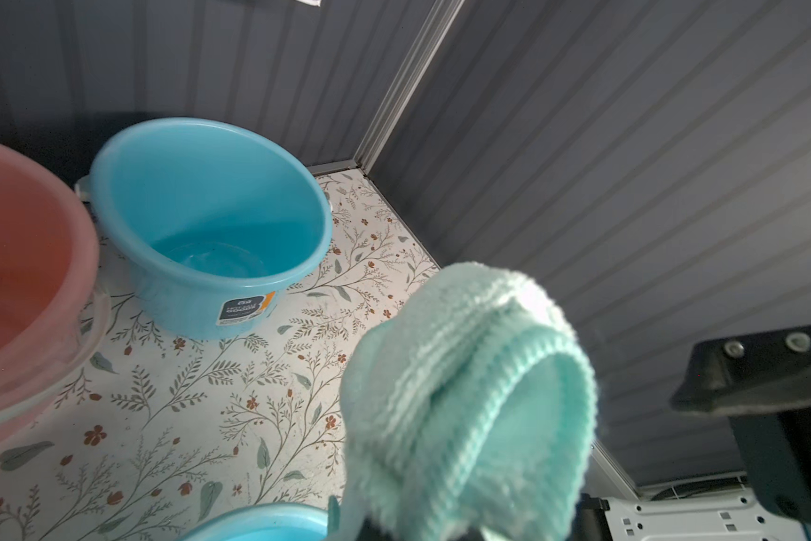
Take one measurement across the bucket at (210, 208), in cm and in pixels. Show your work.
True span ≈ 20.6 cm
Edges: (130, 261), (303, 167)
Span in pixels = sqrt((303 - 130)^2 + (261 - 167)^2) = 197 px
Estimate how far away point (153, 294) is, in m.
0.324
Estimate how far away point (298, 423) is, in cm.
42.1
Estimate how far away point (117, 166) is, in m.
0.281
